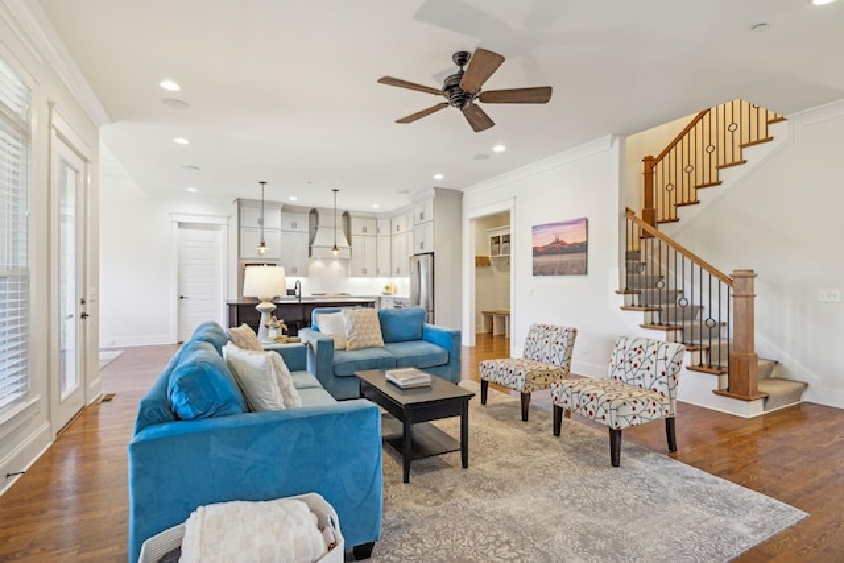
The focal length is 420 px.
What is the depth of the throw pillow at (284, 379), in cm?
215.6
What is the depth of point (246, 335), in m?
3.061
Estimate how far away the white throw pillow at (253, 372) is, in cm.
196.4
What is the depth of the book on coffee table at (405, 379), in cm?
291.6
